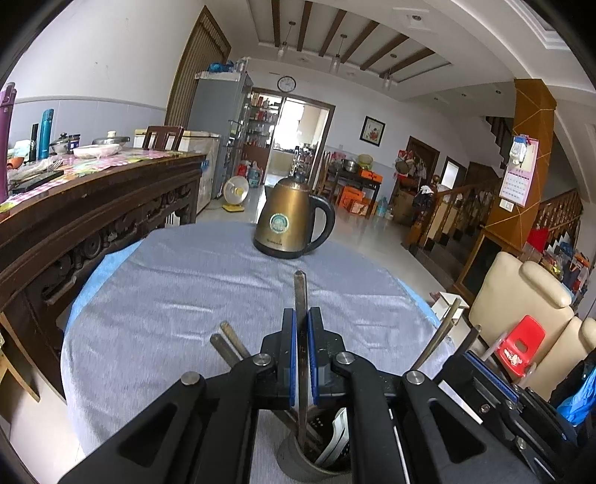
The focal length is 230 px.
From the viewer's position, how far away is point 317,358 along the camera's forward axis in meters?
0.08

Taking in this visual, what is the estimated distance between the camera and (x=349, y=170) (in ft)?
12.74

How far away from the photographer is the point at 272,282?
521 millimetres

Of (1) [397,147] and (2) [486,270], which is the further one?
(1) [397,147]

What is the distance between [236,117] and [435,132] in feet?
14.76

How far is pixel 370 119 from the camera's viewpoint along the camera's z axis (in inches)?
161.20

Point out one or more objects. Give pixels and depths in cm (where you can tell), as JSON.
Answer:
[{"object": "grey tablecloth", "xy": [179, 298], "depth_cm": 39.0}, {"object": "flat metal handle", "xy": [300, 294]}]

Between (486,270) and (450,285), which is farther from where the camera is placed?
(450,285)

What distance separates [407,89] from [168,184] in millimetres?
4530

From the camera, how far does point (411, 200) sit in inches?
177.07

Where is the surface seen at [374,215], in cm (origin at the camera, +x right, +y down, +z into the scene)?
(168.5, -87.4, 473.2)

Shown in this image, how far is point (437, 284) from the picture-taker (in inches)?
91.61

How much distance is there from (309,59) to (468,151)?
14.733ft

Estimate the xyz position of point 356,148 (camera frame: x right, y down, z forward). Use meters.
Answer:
(1.255, -2.278, 4.392)

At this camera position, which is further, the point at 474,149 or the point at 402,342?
the point at 474,149

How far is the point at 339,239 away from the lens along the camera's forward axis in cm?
277.4

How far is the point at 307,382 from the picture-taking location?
11.9 cm

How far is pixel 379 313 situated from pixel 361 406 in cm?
50.5
